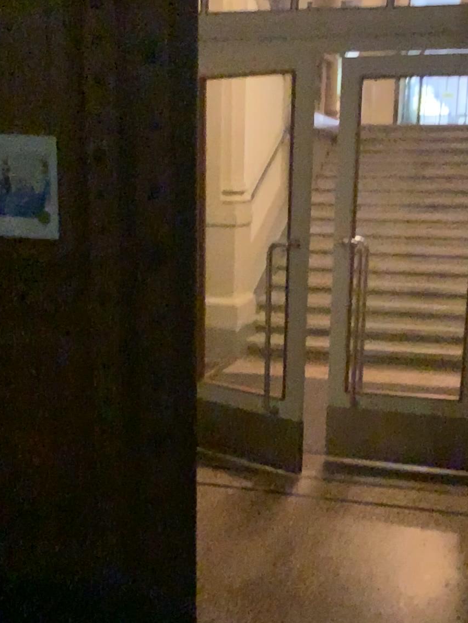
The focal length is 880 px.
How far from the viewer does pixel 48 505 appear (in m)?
2.81

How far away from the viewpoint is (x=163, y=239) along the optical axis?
2532 millimetres

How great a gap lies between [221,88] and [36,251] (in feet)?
7.99

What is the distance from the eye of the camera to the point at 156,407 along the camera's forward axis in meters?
2.64

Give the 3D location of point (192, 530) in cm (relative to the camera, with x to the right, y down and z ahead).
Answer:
(-14, 75, 294)

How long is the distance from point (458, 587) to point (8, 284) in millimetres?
2113

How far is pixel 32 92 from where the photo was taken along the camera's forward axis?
262 centimetres

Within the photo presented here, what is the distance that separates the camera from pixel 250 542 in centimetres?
385

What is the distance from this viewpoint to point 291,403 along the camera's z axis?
4.82m

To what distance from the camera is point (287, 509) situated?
424cm

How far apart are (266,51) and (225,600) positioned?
280cm

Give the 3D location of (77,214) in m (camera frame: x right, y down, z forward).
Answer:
(-0.46, -0.28, 2.62)

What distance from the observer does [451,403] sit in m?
4.77

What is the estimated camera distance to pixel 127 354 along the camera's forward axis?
2612 millimetres

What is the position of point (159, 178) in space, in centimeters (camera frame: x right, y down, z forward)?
(-21, -37, 250)
